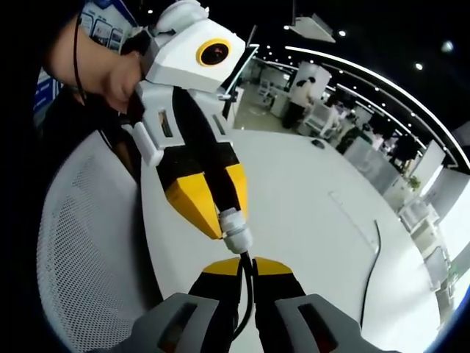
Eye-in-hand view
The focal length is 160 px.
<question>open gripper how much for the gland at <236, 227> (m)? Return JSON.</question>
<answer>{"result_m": 0.018}</answer>
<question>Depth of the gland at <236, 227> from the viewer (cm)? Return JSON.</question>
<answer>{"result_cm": 10.3}</answer>
